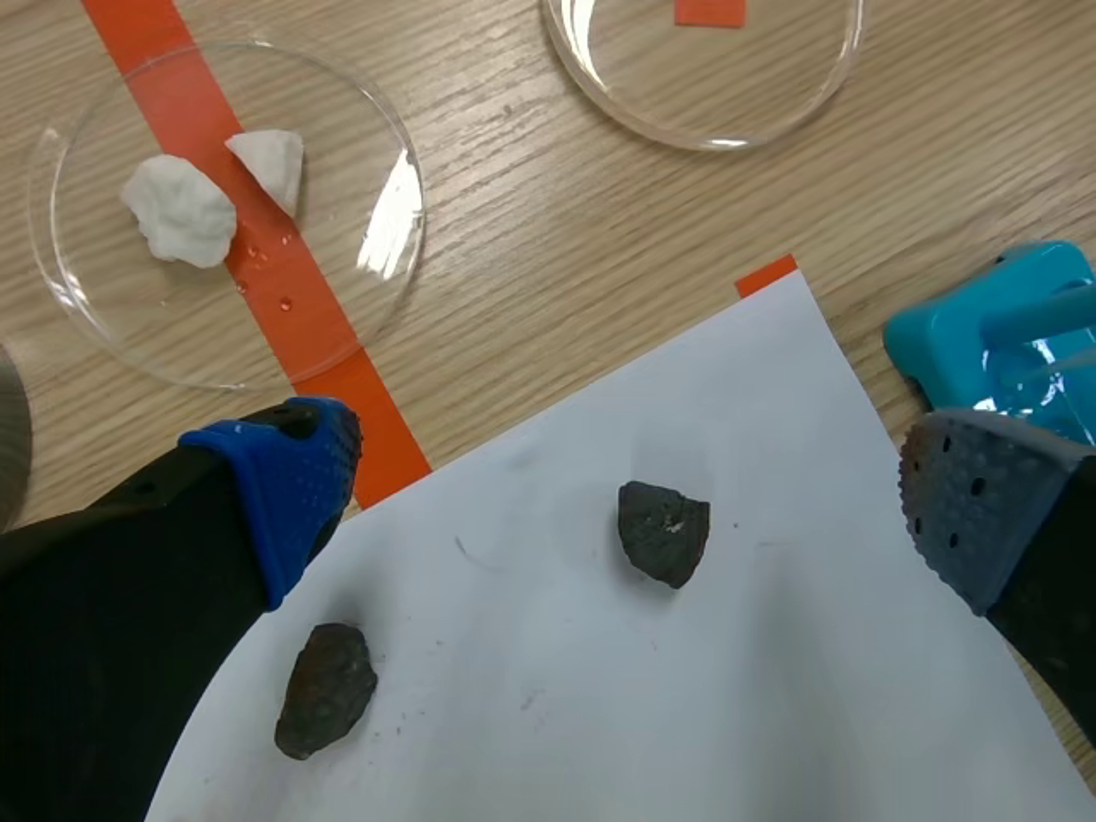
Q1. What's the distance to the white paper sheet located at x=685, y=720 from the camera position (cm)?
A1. The camera is 17.5 cm from the white paper sheet located at x=685, y=720.

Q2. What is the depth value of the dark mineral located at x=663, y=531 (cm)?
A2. I'd say 16.0 cm.

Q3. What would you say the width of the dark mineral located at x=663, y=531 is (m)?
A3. Probably around 0.023 m.

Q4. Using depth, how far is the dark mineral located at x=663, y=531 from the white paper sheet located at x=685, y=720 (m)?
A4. Around 0.055 m.

